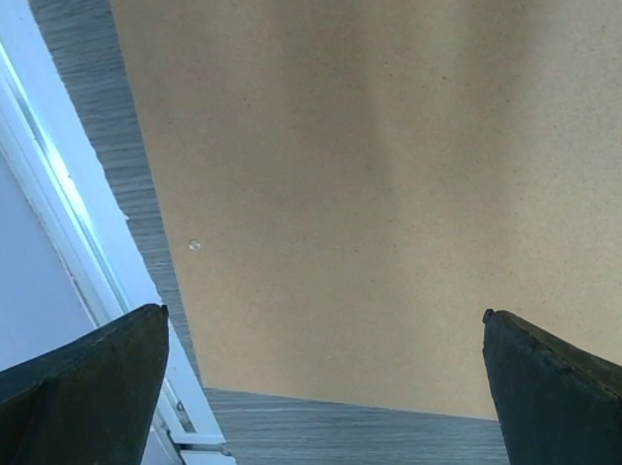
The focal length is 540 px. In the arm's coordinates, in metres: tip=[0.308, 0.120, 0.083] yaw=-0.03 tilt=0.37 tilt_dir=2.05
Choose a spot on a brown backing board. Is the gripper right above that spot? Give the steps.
Brown backing board: pixel (529, 132)
Where the gripper would land: (359, 208)
Offset right in the image: about 0.057 m
Offset up in the image: about 0.034 m
Image right, in the arm's axes = (cos(yaw), sin(yaw)) = (cos(-0.03), sin(-0.03)) = (1.000, -0.030)
Image up, in the arm's axes = (-sin(yaw), cos(yaw)) = (0.030, 1.000)
Move = offset right * image right + offset up * image up = 0.057 * (1.000, -0.030) + 0.034 * (0.030, 1.000) = (0.058, 0.032) m
Goal = tip + move = (0.308, 0.120) + (0.058, 0.032) = (0.366, 0.152) m
Length of the move = sqrt(0.058^2 + 0.032^2) = 0.066 m
Lined up (within 0.02 m)? 0.066 >= 0.02, so no
